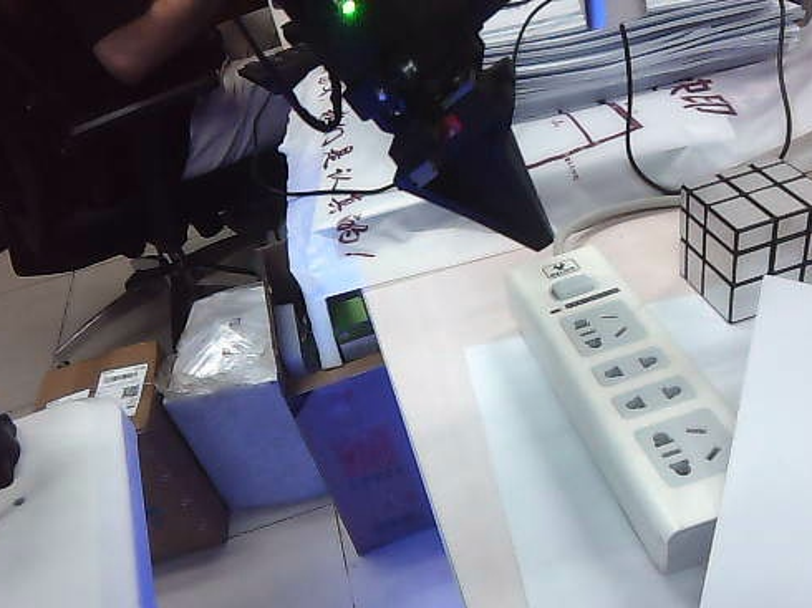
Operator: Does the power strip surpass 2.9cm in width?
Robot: yes
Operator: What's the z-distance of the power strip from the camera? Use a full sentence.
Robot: The camera is separated from the power strip by 31.6cm.
